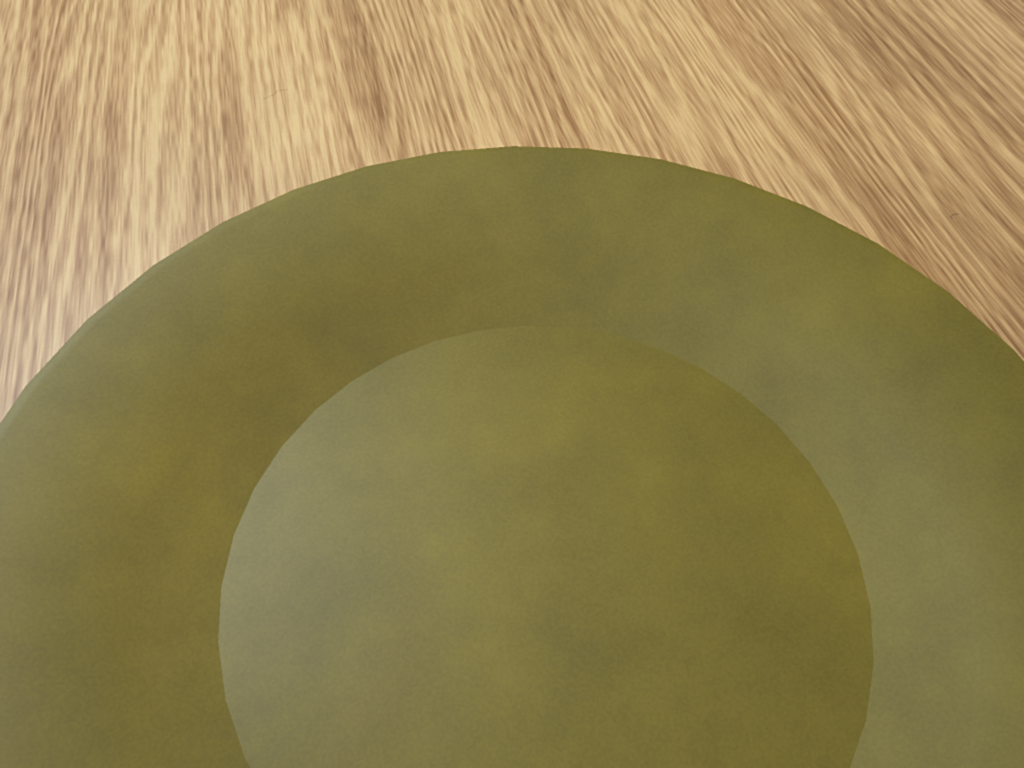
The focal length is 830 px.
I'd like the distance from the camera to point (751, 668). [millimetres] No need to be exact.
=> 186mm
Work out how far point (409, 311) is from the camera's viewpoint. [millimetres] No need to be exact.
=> 241mm
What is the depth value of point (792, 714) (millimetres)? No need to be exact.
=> 180mm
